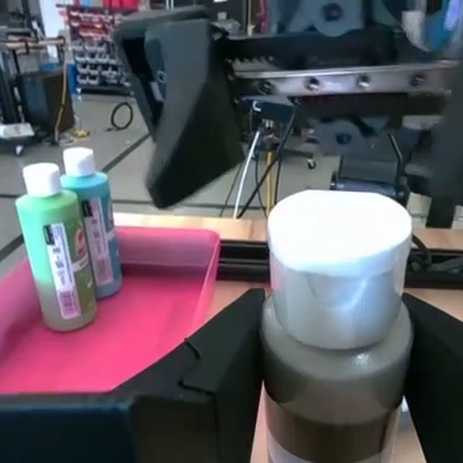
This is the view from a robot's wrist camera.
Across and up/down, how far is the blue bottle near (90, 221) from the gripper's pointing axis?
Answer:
Left 213 mm, then down 75 mm
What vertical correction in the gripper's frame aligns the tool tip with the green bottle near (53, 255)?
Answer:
Down 89 mm
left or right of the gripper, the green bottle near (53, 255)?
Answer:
Left
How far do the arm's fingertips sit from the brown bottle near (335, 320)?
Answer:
36 mm
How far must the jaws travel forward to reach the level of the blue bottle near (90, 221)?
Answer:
302 mm
